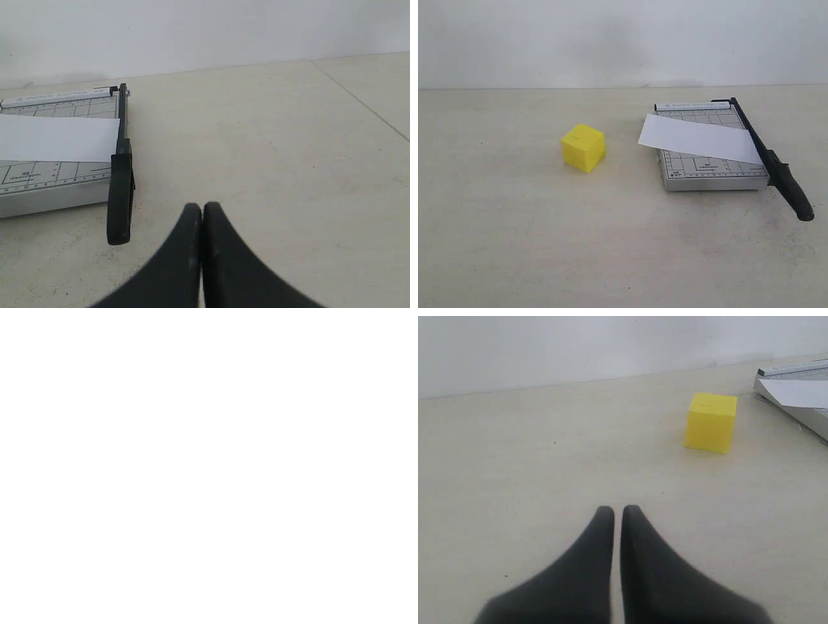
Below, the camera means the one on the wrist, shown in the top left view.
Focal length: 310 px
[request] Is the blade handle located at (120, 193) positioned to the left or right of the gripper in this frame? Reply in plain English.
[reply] It's left for the blade handle located at (120, 193).
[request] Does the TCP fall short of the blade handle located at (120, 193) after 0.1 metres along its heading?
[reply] yes
